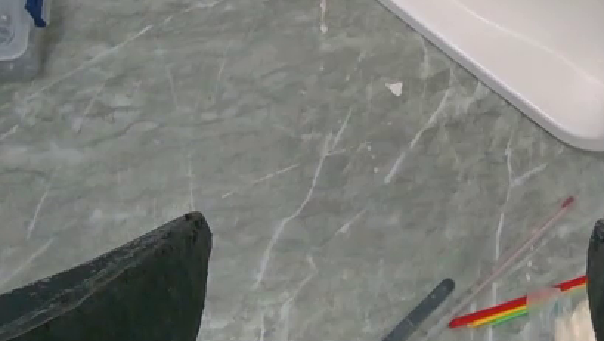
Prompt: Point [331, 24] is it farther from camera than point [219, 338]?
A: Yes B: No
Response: A: Yes

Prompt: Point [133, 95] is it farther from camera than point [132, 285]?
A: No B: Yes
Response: B: Yes

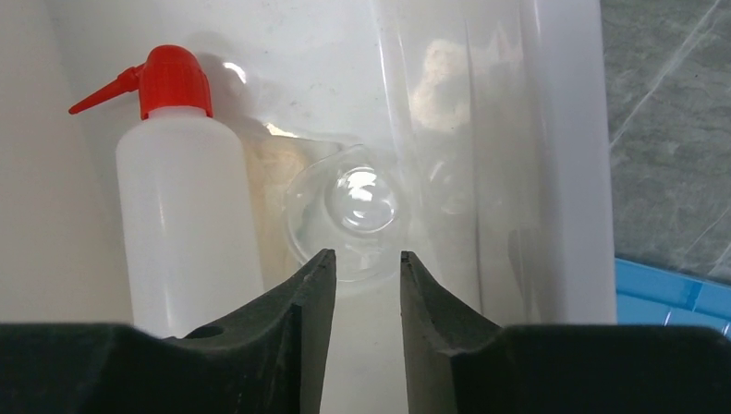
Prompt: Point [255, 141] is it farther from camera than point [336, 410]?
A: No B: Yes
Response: A: No

